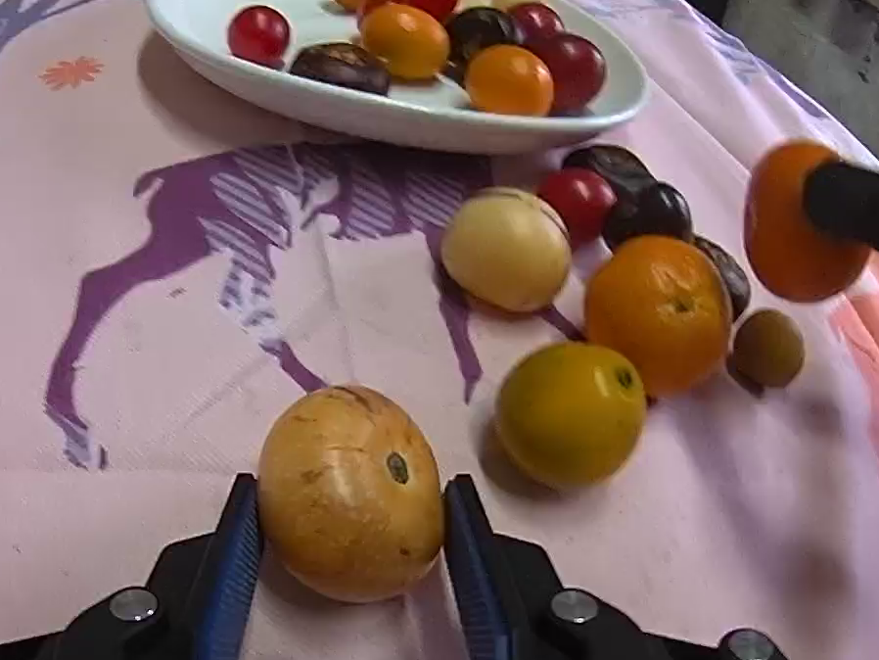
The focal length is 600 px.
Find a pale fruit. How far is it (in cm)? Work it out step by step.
Position in the image: (506, 249)
Edges: (454, 215), (564, 286)
Size in the image = √((564 − 454)² + (286 − 215)²) = 131 px
Physical size ≈ 4.0 cm
Distance = focal length × physical size / size in the image = 600 × 4.0 / 131 = 18.3 cm
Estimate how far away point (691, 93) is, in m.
0.337
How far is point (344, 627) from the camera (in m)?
0.121
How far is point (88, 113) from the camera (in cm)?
23.3
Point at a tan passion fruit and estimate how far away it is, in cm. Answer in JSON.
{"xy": [349, 492], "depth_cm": 10.6}
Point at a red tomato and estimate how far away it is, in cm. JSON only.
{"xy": [577, 199], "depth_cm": 19.9}
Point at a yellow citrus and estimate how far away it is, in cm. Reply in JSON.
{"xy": [568, 413], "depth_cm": 12.9}
